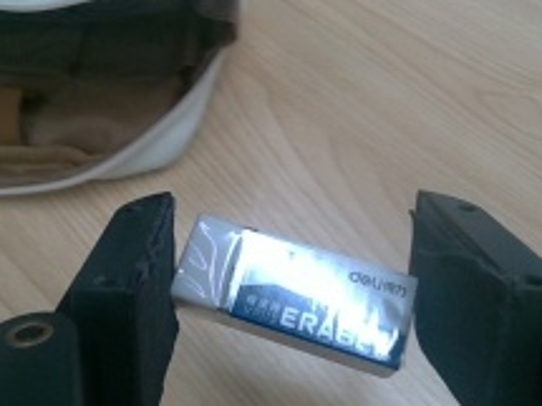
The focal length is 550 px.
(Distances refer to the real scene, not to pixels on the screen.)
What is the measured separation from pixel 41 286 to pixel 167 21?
3.90 inches

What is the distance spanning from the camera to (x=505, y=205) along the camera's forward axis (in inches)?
6.92

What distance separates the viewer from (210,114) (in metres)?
0.196

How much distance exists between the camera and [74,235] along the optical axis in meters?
0.174

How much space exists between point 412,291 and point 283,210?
3.55 inches

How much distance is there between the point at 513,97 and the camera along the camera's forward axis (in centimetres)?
19.6

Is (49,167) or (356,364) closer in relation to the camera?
(356,364)

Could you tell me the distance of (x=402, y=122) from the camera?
0.192m

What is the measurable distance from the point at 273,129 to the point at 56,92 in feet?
0.251

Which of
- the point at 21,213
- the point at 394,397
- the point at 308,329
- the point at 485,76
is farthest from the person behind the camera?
the point at 485,76

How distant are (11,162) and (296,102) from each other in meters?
0.100

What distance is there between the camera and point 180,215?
177 mm

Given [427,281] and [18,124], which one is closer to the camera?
[427,281]

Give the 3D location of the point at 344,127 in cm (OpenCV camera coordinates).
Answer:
(2.5, -2.6, 19.2)

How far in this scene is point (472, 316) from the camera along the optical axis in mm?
80

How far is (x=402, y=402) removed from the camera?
14.9 centimetres

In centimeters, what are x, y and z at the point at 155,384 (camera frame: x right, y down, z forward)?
(-1.7, 2.6, 7.9)

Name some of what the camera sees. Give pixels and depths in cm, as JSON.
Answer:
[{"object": "eraser", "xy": [296, 293], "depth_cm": 8.8}]
